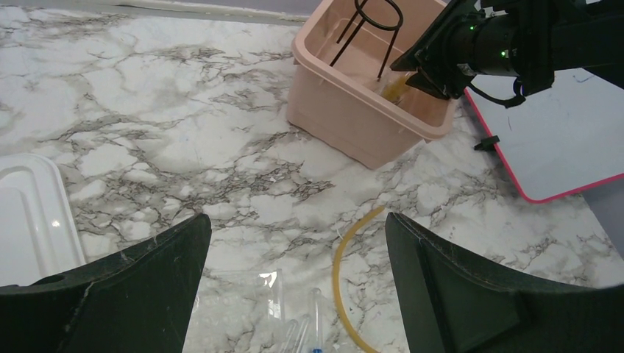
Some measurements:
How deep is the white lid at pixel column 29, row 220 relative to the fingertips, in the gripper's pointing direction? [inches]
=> ~3.6 inches
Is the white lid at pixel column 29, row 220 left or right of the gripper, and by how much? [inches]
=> left by 10.9 inches
